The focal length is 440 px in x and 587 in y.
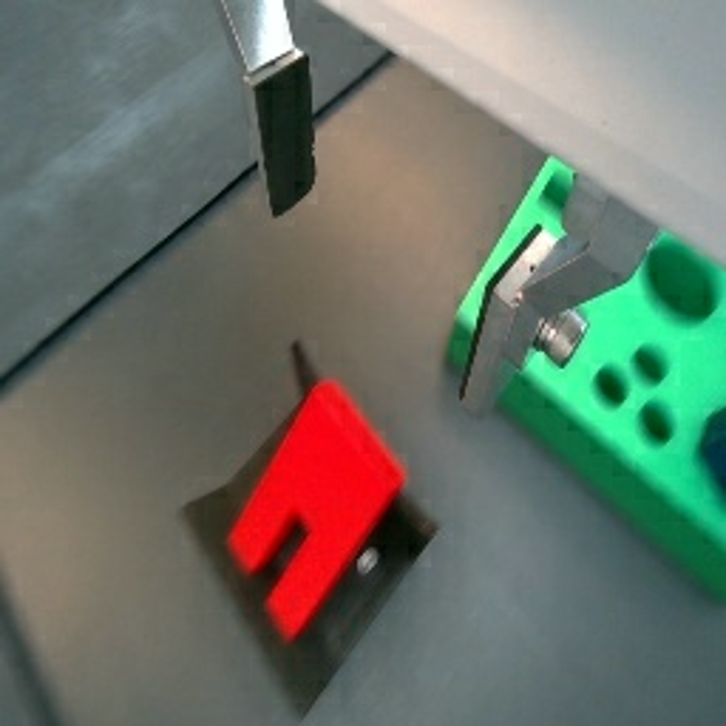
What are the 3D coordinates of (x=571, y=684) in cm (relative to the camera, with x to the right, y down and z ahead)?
(13.9, 15.5, 28.1)

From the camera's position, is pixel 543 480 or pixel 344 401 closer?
pixel 344 401

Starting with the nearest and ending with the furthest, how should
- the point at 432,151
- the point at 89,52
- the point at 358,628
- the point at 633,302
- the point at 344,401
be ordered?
the point at 344,401, the point at 358,628, the point at 633,302, the point at 89,52, the point at 432,151

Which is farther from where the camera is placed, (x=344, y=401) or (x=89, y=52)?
(x=89, y=52)

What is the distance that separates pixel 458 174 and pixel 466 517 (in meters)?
0.239

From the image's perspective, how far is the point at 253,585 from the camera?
0.905 feet

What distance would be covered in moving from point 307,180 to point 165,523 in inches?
9.16

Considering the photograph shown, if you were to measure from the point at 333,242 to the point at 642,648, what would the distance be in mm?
319

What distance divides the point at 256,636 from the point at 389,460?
10.9 centimetres

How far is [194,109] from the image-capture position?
380 mm

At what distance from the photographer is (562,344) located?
0.111m

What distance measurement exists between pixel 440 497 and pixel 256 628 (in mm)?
141

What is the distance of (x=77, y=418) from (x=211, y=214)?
0.553ft

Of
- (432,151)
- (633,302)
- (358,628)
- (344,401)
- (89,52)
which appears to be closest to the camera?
(344,401)

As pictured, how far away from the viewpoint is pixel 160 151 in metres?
0.372

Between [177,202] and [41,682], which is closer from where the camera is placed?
[41,682]

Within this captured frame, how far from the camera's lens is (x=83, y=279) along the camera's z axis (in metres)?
0.356

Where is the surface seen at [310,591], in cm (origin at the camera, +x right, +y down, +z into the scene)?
(-2.6, 10.1, 25.9)

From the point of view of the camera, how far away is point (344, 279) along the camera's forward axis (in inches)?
14.88

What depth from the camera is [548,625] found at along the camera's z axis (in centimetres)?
29.2

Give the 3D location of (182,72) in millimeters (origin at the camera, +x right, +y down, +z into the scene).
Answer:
(-146, -185, 373)

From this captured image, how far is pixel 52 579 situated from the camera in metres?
0.300

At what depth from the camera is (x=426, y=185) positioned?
16.17 inches
